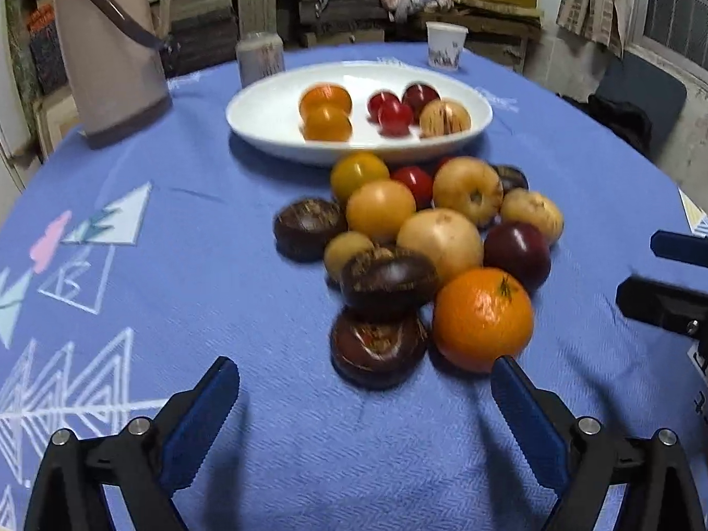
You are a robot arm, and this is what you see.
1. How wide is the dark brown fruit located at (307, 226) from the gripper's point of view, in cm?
around 4.1 cm
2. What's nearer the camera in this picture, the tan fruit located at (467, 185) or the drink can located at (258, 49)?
the tan fruit
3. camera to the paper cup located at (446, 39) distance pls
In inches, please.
around 16.6 in
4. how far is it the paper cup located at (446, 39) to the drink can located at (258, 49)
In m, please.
around 0.304 m
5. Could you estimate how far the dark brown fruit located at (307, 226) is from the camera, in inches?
around 6.8 in
